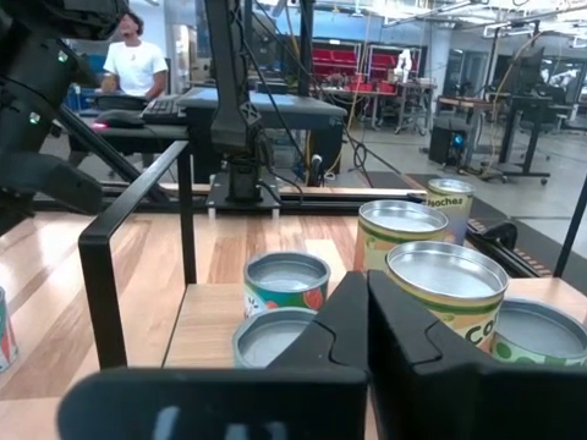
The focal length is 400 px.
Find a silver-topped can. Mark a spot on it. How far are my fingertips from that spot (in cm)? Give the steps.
Where the fingertips would meet: pixel (360, 289), depth ≈ 10.9 cm
Silver-topped can: pixel (396, 221), depth ≈ 31.7 cm
Forward = object depth − fingertip depth = 31.7 − 10.9 = 20.8 cm
Right of the fingertips ≈ 4.9 cm
Down from the fingertips ≈ -1.8 cm
Total distance = √(forward² + right² + down²) = √(20.8² + 4.9² + (-1.8)²) = 21.4 cm
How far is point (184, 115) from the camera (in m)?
1.125
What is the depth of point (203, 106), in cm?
105.7
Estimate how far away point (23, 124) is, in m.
0.292
